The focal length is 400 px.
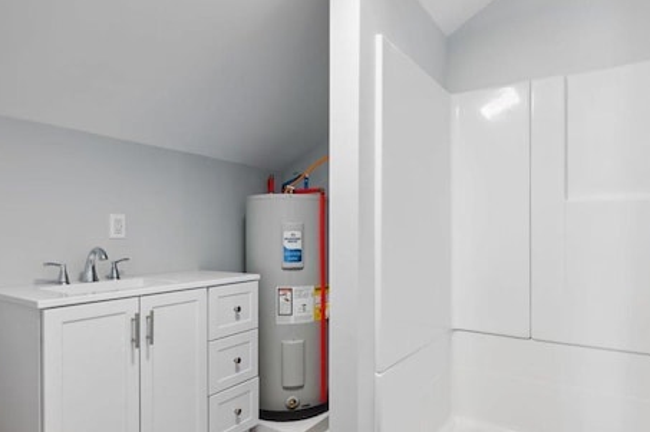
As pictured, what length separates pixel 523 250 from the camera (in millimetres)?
1878

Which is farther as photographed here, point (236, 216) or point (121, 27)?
point (236, 216)

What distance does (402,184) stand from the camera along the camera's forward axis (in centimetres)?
166

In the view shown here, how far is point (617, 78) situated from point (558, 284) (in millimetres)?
941

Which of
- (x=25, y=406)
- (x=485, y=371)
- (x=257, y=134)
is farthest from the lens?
(x=257, y=134)

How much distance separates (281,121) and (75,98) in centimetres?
105

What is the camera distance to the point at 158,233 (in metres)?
2.20

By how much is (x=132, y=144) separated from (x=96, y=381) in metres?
1.16

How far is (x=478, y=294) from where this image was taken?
6.51ft

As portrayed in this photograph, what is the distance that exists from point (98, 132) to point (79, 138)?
84 millimetres

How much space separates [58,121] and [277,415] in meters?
1.78

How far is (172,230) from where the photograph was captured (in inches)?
89.5

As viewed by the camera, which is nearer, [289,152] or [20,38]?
[20,38]

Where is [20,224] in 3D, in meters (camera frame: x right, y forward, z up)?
(-1.22, 1.69, -0.04)

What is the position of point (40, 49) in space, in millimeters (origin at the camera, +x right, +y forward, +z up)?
(-995, 1525, 580)

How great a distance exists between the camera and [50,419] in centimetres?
131

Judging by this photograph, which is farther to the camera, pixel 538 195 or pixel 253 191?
pixel 253 191

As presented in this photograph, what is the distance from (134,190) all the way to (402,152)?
1.36 m

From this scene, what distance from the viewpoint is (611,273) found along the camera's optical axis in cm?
166

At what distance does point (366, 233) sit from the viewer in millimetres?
1478

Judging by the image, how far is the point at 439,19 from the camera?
6.94 ft

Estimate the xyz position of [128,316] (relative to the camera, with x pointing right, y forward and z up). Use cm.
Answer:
(-74, 154, -39)

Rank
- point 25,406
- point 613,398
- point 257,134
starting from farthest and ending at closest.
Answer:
point 257,134 → point 613,398 → point 25,406
